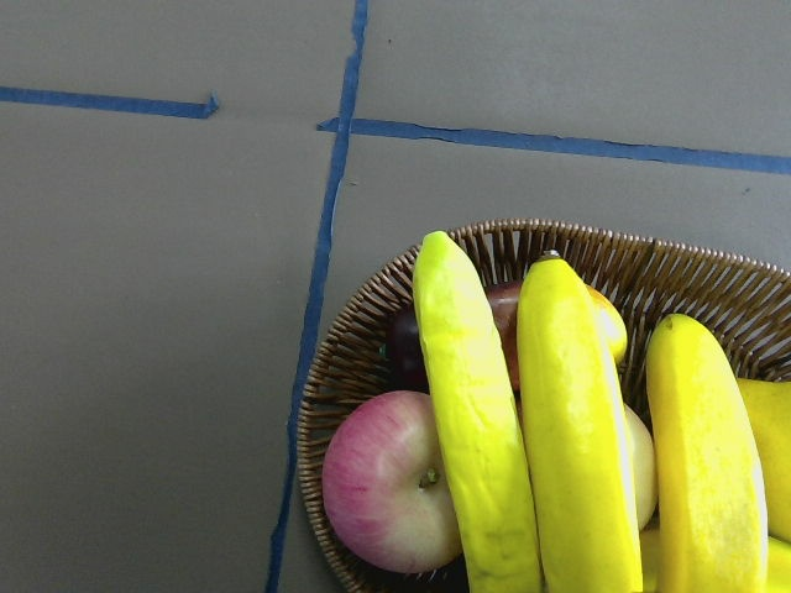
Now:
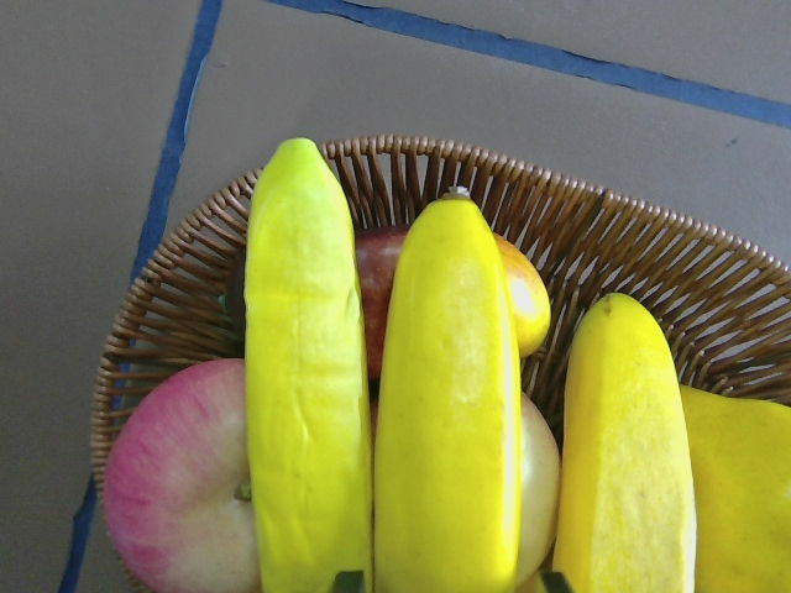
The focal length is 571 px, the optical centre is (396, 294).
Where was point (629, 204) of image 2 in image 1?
[674, 247]
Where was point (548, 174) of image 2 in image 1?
[610, 233]
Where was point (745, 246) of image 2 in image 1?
[767, 266]
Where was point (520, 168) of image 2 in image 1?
[590, 232]
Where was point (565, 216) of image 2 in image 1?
[626, 262]
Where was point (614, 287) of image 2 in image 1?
[672, 309]
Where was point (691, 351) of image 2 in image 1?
[742, 353]
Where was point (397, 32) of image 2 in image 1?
[478, 144]
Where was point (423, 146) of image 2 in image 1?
[517, 225]
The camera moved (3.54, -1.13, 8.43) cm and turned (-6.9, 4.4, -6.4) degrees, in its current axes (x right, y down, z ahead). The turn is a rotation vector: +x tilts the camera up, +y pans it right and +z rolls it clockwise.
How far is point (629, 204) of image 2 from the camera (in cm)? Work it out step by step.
Same point in image 1: (674, 247)
Lens distortion: small
Corrected for the turn = (674, 247) rotated by (6.9, -4.4, 6.4) degrees = (632, 208)
Disparity in y = 208 - 204 = 4 px, too small to triangulate
Depth by eye ~ 21.1 cm
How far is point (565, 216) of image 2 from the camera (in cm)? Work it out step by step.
Same point in image 1: (626, 262)
Lens distortion: small
Corrected for the turn = (626, 262) rotated by (6.9, -4.4, 6.4) degrees = (585, 217)
Disparity in x = 585 - 565 = 20 px
Pixels from centre = 585 - 396 = 189 px
Depth = (focal length * move right - pixels from centre * move ahead) / disparity = (571 * 3.54 - 189 * 8.43) / 20 = (2021.34 - 1593.27) / 20 = 428.07 / 20 = 21.4 cm
